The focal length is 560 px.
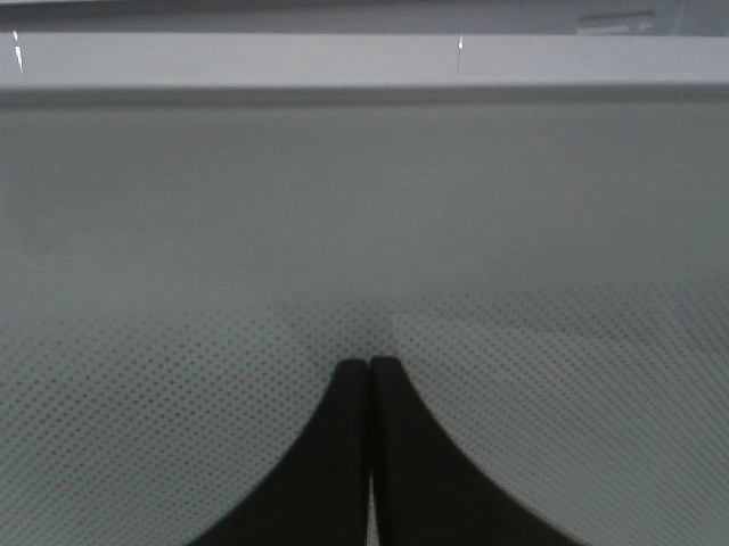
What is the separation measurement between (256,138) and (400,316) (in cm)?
4.9

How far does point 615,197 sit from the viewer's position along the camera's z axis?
125mm

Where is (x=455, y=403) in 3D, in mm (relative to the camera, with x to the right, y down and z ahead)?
(21, 36, 130)

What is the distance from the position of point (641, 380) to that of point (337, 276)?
76 mm

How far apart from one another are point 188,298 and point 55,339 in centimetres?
2.9

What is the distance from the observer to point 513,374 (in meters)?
0.13

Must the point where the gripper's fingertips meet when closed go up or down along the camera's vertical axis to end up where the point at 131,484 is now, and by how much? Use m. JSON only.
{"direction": "down", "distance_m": 0.021}

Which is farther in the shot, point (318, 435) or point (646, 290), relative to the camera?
point (646, 290)

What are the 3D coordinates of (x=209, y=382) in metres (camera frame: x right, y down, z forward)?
(-0.034, 0.029, 0.123)

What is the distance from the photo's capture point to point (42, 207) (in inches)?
4.56

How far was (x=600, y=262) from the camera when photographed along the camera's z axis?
127 millimetres

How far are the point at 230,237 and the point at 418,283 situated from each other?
4.2 cm

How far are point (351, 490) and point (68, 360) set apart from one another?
7.7cm

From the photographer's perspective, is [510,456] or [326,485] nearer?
[326,485]

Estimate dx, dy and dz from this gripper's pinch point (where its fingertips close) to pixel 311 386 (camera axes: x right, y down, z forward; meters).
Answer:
(-0.011, -0.001, 0.005)

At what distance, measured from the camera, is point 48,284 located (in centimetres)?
11.8

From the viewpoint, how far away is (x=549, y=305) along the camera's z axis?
127 mm

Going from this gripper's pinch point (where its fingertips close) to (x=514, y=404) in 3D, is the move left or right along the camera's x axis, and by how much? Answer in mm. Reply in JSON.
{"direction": "right", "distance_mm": 35}

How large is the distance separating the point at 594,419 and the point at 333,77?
0.10 m

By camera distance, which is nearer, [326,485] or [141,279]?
[326,485]

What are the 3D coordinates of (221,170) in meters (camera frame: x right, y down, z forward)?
(-0.029, -0.016, 0.116)

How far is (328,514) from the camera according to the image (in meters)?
0.07

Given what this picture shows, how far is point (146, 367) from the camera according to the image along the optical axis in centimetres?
12.1

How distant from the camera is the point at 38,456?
12.4cm

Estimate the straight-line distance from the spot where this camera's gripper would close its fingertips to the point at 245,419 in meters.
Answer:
0.03
